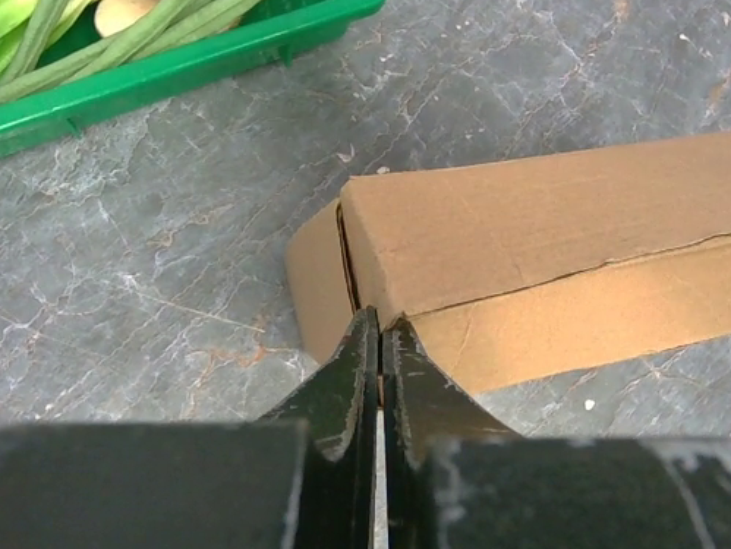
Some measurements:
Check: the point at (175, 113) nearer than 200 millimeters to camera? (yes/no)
no

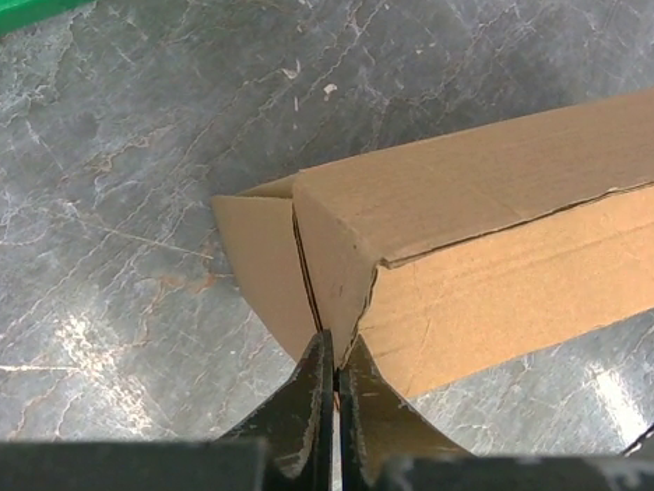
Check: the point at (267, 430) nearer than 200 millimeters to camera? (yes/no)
yes

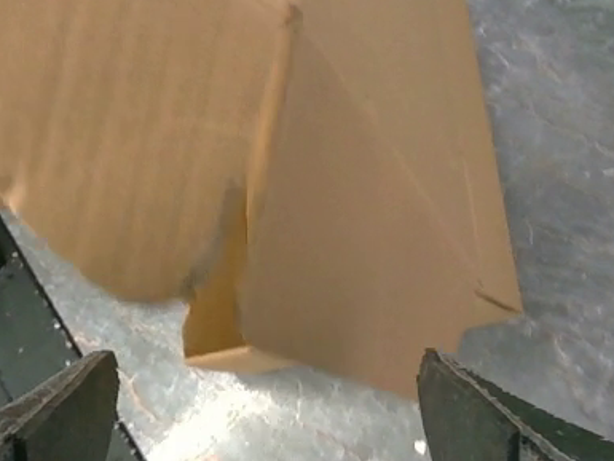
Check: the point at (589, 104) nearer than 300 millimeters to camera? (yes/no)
no

